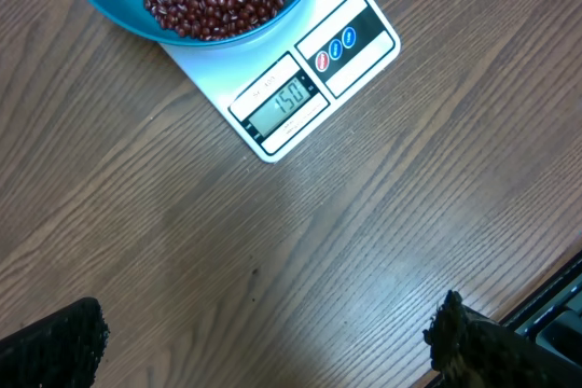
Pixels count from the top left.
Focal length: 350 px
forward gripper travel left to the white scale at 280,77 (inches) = 8.9
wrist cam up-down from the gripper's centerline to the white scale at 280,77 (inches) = up by 1.3
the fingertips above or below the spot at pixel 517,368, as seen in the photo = above
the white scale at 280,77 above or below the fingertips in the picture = above
